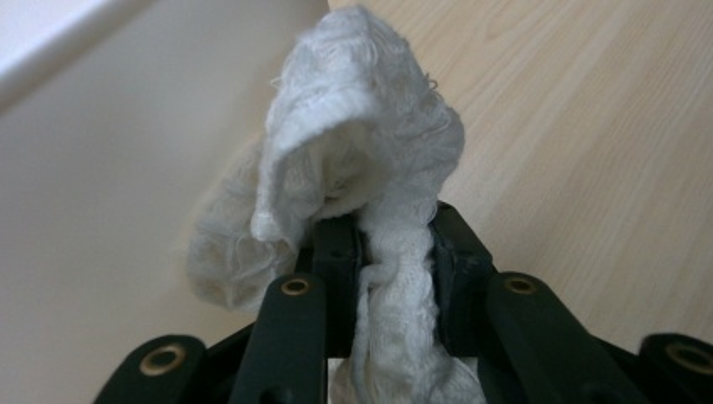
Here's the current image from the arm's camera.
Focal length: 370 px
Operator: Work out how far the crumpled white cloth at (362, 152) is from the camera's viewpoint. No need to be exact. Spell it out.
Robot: eighty-one millimetres
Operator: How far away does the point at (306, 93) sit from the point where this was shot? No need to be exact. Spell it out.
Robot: seventy-six millimetres
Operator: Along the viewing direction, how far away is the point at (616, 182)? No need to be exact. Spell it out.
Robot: one hundred seventy-five millimetres
